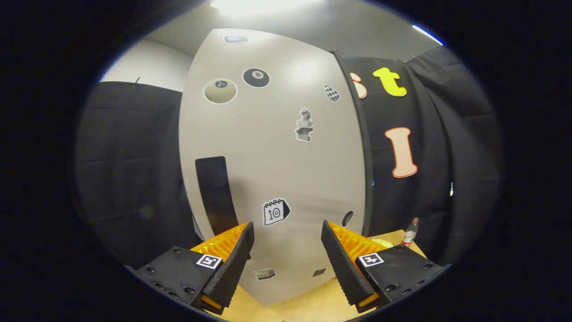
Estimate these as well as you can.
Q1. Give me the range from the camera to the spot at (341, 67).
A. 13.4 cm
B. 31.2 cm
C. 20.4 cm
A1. B

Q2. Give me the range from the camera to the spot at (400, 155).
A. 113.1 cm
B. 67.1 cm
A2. B

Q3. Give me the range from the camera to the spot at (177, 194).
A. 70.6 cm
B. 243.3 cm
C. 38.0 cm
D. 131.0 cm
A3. A

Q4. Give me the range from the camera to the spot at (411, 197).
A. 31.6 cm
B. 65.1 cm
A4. B

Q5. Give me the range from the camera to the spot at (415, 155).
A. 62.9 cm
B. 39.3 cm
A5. A

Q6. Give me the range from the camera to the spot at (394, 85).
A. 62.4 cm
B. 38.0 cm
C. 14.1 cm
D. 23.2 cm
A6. A

